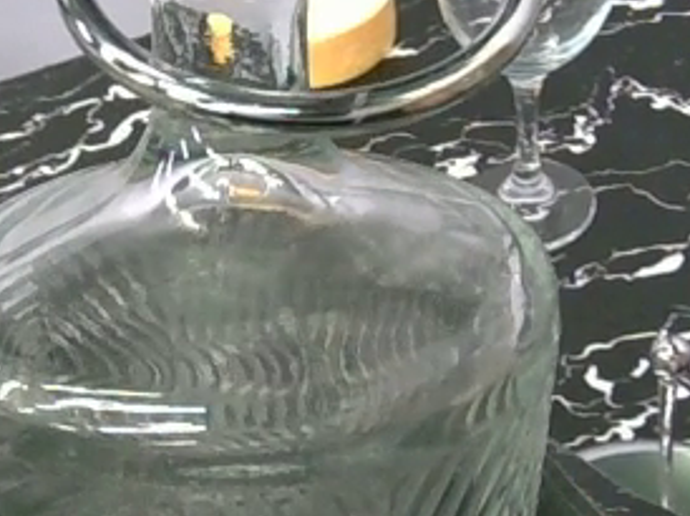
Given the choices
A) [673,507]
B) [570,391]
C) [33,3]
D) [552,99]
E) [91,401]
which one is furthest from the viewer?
[33,3]

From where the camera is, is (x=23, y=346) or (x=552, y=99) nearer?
(x=23, y=346)

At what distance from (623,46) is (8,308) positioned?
586 millimetres

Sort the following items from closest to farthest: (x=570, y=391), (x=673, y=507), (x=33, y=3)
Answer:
(x=673, y=507), (x=570, y=391), (x=33, y=3)

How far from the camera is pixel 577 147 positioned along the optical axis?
57.0 cm

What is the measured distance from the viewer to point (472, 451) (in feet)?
0.300

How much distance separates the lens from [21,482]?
8.7cm

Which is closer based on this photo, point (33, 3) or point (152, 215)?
point (152, 215)

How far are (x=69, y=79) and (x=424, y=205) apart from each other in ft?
2.117

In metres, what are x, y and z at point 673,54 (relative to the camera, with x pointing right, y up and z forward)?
(0.196, 0.121, 0.613)

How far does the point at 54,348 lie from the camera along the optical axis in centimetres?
8.8

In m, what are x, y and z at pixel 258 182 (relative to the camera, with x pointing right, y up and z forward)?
(-0.008, 0.007, 0.094)

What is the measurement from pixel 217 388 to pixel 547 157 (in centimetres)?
50.4

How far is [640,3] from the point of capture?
0.652m

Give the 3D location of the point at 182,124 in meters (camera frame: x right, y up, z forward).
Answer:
(-0.016, 0.013, 0.095)

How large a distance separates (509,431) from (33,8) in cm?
71.7

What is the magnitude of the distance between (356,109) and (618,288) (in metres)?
0.421

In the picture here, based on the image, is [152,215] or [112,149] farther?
[112,149]

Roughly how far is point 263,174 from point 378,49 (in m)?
0.566

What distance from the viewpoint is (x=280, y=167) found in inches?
3.73

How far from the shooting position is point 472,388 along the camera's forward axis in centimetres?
8.9

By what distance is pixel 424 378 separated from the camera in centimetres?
8.7

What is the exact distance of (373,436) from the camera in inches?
3.33
